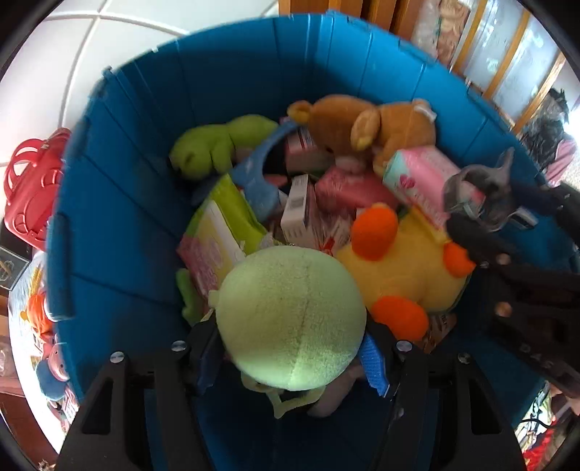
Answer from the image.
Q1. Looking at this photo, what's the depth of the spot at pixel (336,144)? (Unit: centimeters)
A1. 21.8 centimeters

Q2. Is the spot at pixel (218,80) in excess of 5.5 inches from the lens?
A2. yep

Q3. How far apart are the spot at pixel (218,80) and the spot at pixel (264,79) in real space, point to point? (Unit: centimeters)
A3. 7.7 centimeters

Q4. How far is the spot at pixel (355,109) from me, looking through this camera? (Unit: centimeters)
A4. 18.7 centimeters

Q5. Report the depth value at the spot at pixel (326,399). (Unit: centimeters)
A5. 20.4 centimeters

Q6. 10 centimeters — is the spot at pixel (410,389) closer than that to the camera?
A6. yep

